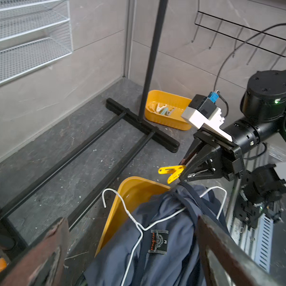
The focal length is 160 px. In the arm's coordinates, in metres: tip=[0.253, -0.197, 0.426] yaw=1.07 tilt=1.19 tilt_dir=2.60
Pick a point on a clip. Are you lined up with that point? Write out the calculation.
Clip: at (172, 171)
Spot straight below the gripper: (118, 268)
Gap right in the picture ≈ 0.093 m
Gap up in the picture ≈ 0.131 m
Picture right, in the arm's axes = (cos(yaw), sin(yaw)) = (cos(1.07), sin(1.07)) = (0.480, 0.877)
Picture up, in the arm's axes = (-sin(yaw), cos(yaw)) = (-0.877, 0.480)
Move = gap right × picture right + gap up × picture up = 0.093 × (0.480, 0.877) + 0.131 × (-0.877, 0.480) = (-0.070, 0.144) m
New position = tip + move = (0.253, -0.197) + (-0.070, 0.144) = (0.183, -0.053) m
Length of the move = √((-0.070)² + 0.144²) = 0.160 m
Lined up (within 0.02 m)? 0.160 ≥ 0.02, so no
